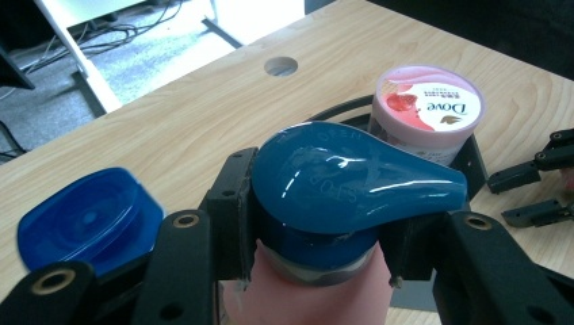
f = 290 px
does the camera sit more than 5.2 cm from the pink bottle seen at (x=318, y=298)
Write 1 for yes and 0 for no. 1
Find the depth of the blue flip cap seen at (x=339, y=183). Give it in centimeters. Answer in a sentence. In camera coordinates, the blue flip cap seen at (x=339, y=183) has a depth of 7.7 cm.
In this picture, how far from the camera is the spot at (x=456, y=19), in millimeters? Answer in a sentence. In camera coordinates, the spot at (x=456, y=19) has a depth of 1179 mm.
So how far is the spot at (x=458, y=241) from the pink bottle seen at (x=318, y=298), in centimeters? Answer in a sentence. A string stretched from the spot at (x=458, y=241) to the pink bottle seen at (x=318, y=298) would measure 5.2 cm.
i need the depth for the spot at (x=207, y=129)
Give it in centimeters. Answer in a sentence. Looking through the camera, the spot at (x=207, y=129) is about 35.6 cm away.
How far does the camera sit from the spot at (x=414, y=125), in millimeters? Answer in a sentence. The spot at (x=414, y=125) lies at roughly 247 mm from the camera.
